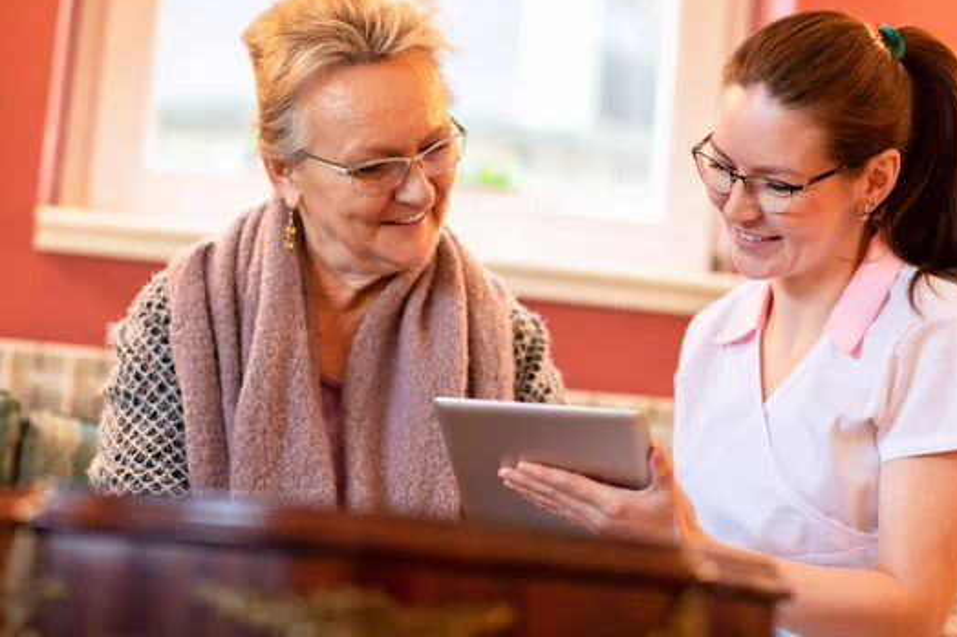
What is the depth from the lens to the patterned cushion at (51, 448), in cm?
237.1
